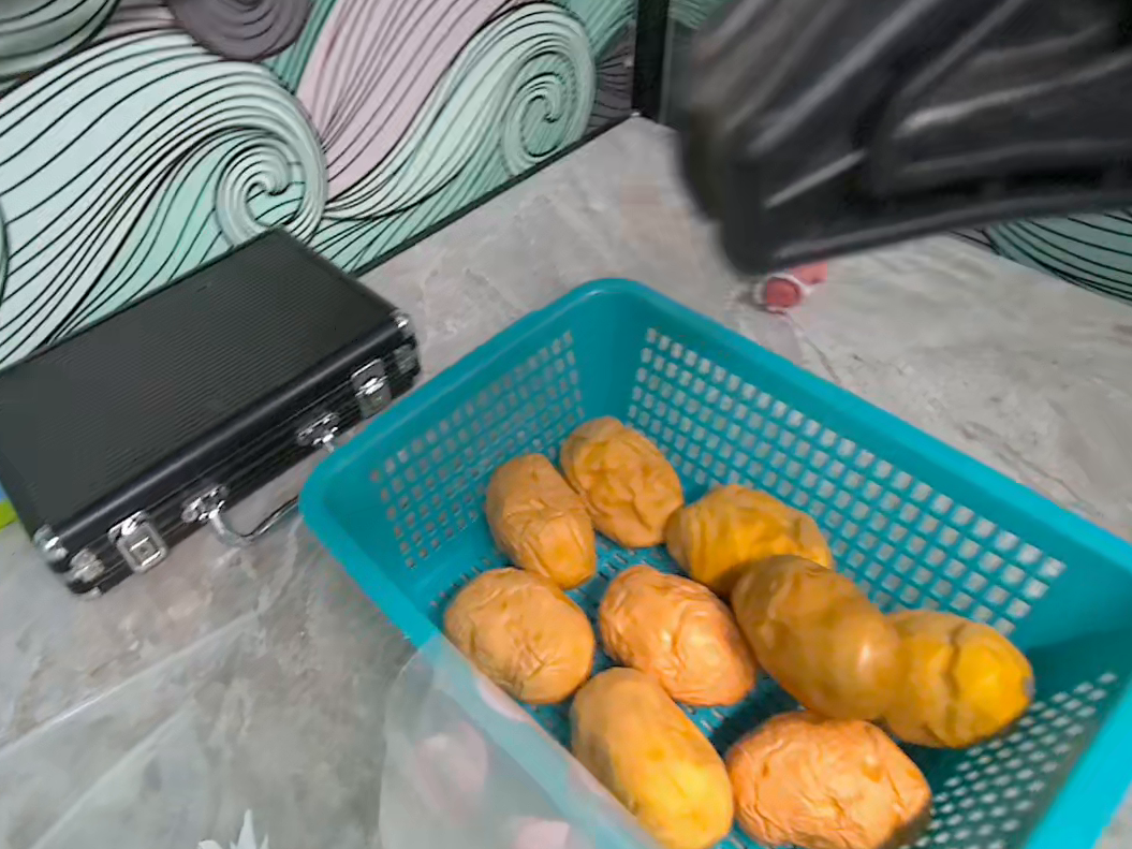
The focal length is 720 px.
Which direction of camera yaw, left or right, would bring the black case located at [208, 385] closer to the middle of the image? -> left
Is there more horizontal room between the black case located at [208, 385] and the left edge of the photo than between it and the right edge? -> no
